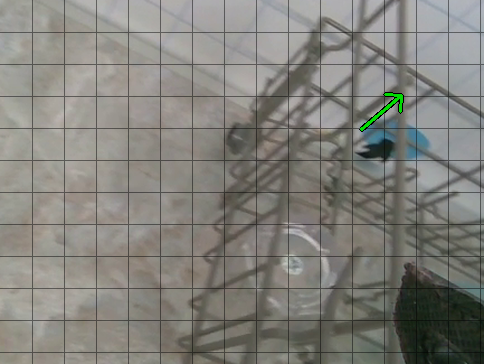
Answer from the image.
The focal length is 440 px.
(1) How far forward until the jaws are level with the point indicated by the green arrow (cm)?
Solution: Roughly 13 centimetres
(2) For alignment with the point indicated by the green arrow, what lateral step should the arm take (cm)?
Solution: 10 centimetres right
